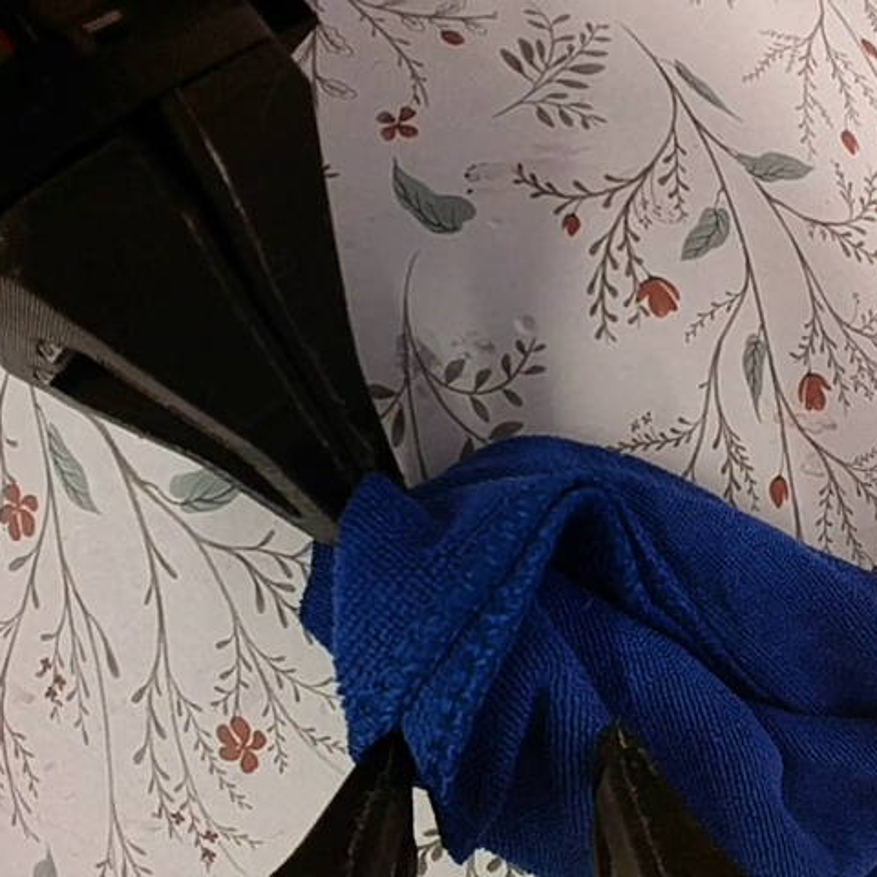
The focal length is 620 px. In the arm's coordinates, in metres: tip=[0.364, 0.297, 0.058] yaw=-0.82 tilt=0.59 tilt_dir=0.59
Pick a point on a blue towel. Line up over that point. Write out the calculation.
Blue towel: at (554, 647)
Spot straight below the gripper: (502, 752)
Error right in the image ~ 0.009 m
Error up in the image ~ 0.018 m
Image right, in the arm's axes = (cos(yaw), sin(yaw)) = (cos(-0.82), sin(-0.82)) = (0.682, -0.731)
Image up, in the arm's axes = (-sin(yaw), cos(yaw)) = (0.731, 0.682)
Move = error right * image right + error up * image up = 0.009 * (0.682, -0.731) + 0.018 * (0.731, 0.682) = (0.019, 0.006) m
Goal = tip + move = (0.364, 0.297) + (0.019, 0.006) = (0.383, 0.303) m
Length of the move = sqrt(0.019**2 + 0.006**2) = 0.01992 m
Lined up before the move (within 0.02 m)? 0.01992 < 0.02, so yes
